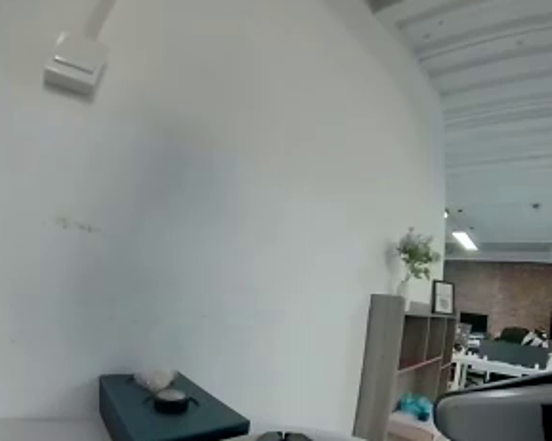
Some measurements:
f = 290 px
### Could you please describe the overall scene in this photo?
The photo shows an indoor space with a large, plain white wall and a dark box near the bottom with small objects on top. To the right is a wooden shelf holding a plant and a framed picture. Beyond it is an office-like area with desks, a monitor and a brick wall.

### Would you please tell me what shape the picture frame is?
The picture frame is rectangular.

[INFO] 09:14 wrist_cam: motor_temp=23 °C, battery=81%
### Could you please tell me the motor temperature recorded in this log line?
The recorded motor temperature is 23 °C.

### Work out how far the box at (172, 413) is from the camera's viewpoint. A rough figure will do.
30 cm

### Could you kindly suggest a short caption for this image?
White wall beside an open office

